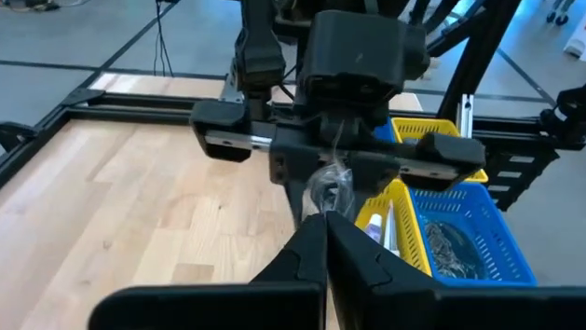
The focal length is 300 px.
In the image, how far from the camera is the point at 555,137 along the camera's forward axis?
577mm

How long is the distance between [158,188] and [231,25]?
3283 mm

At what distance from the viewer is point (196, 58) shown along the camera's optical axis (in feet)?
8.767

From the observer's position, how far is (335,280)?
87 mm

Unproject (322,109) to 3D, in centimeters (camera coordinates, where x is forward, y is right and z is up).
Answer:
(18.2, 1.8, 3.3)

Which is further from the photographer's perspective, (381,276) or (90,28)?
(90,28)

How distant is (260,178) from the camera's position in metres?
0.497

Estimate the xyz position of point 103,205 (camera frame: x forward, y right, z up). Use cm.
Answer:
(44.2, -27.8, -6.0)

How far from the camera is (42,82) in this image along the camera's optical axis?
229.0 cm

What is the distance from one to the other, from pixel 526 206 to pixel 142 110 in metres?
1.830

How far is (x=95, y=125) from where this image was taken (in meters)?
0.575

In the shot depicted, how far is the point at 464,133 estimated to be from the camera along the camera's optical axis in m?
0.512

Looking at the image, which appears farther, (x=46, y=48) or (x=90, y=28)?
(x=90, y=28)

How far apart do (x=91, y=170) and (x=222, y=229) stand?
255 millimetres

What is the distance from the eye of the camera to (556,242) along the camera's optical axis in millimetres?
1393

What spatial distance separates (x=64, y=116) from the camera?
1.876 feet

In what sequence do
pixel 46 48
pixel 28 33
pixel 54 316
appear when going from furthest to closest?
pixel 28 33, pixel 46 48, pixel 54 316

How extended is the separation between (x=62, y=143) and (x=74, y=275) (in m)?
0.284

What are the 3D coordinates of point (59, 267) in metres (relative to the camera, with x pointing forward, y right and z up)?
(0.370, -0.290, -0.126)

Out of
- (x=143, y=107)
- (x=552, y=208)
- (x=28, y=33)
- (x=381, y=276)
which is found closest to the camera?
(x=381, y=276)

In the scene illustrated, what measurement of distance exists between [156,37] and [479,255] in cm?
336.5

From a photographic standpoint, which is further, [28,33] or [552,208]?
[28,33]

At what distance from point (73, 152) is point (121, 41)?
2924 mm
